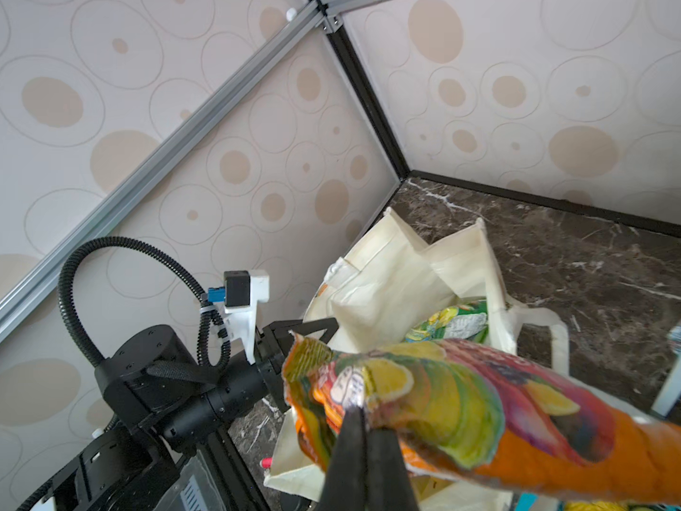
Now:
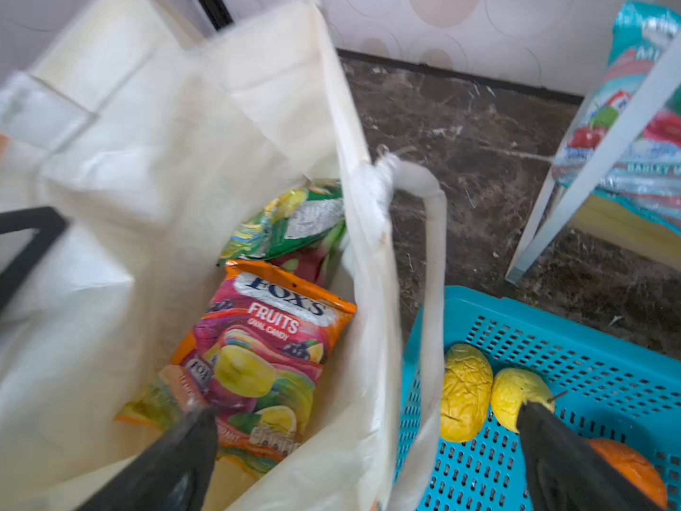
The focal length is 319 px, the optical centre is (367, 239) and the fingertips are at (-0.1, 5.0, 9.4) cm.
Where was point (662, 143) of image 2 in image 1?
out of view
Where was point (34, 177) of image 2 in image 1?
[328, 300]
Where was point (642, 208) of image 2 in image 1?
out of view
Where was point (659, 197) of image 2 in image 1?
out of view
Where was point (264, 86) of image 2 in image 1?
[448, 259]
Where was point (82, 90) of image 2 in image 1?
[360, 261]
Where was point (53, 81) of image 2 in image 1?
[350, 260]
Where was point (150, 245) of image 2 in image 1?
[363, 337]
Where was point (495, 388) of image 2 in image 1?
out of view
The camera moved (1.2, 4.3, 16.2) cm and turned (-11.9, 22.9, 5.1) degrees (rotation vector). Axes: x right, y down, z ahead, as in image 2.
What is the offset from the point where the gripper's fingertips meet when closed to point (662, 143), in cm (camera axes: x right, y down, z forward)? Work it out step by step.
In image 1: out of view, so can't triangulate
Depth ~ 20.2 cm
Right of the camera ~ 18.7 cm
Down from the camera ~ -5.7 cm
Offset = (right, down, depth) - fingertips = (18.7, -5.7, 20.2) - (-0.1, 5.0, 9.4) = (18.8, -10.7, 10.8) cm
Between the fingers? no
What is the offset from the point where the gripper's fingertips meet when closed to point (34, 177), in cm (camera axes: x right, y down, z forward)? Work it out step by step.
In image 1: (328, 300)
Lens distortion: small
Without the rotation = (328, 300) rotated by (11.9, -22.9, -5.1) degrees = (190, 246)
Parallax in x = 190 - 34 = 156 px
Pixels from centre = 190 - 367 = -177 px
Depth = (focal length * move right - pixels from centre * move ahead) / parallax = (319 * 1.2 - (-177) * 16.2) / 156 = (382.8 - (-2867.4)) / 156 = 3250.2 / 156 = 20.8 cm
Right of the camera ~ -21.8 cm
Down from the camera ~ -3.8 cm
Offset = (right, down, depth) - fingertips = (-21.8, -3.8, 20.8) - (-0.1, 5.0, 9.4) = (-21.7, -8.8, 11.4) cm
Between the fingers? no
